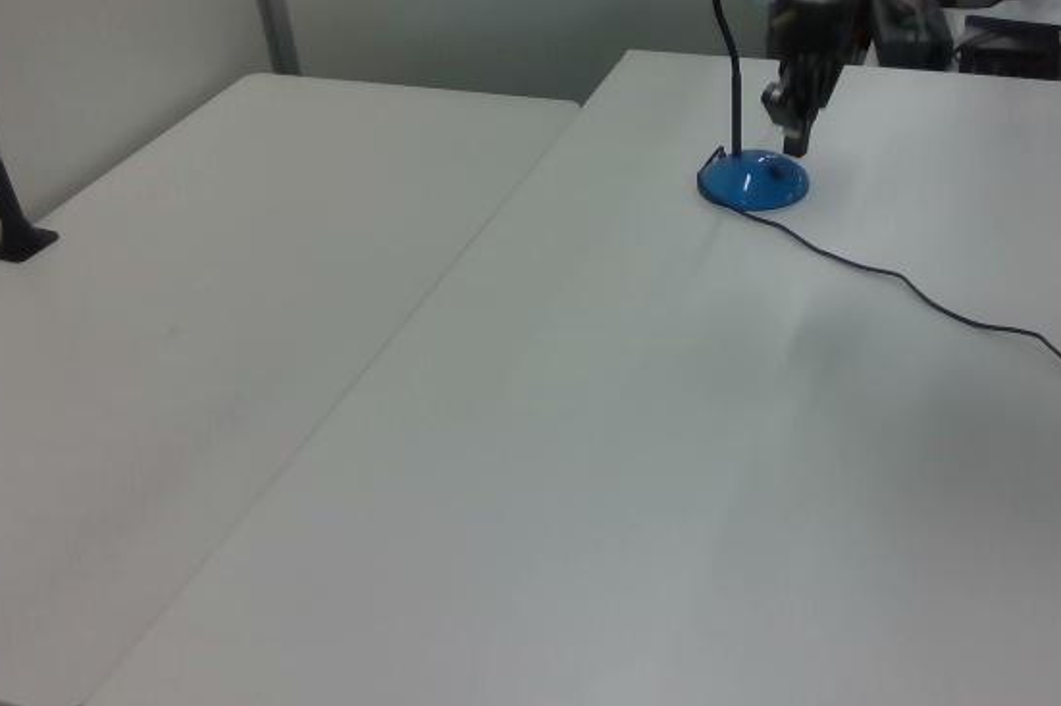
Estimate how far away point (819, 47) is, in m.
1.109
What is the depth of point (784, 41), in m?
1.121
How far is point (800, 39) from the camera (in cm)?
110.9
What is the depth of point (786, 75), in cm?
113.5
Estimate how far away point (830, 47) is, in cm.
111.1
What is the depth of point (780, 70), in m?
1.135
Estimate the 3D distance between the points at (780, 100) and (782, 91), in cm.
1.2
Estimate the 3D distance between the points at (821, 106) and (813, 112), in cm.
1.6
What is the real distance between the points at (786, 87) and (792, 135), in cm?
7.5
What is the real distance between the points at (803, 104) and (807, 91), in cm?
1.7
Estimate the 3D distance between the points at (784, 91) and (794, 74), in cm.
1.9
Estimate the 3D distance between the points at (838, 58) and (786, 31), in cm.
10.5
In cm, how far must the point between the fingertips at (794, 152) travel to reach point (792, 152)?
1.6
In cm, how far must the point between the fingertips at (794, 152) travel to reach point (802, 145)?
2.0
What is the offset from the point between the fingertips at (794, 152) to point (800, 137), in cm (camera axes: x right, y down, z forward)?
0.1, -1.1, -2.4
